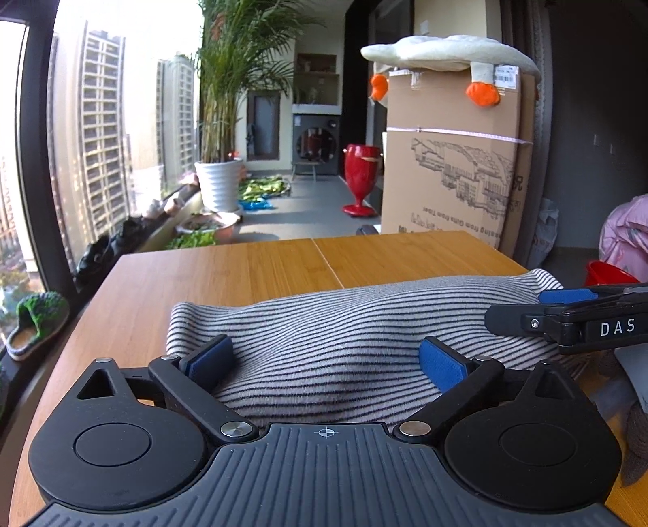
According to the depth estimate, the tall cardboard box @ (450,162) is 76.7 centimetres from the camera.
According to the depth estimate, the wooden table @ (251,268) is 32.3 centimetres from the camera.
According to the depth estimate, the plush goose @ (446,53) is 56.5 centimetres from the camera.
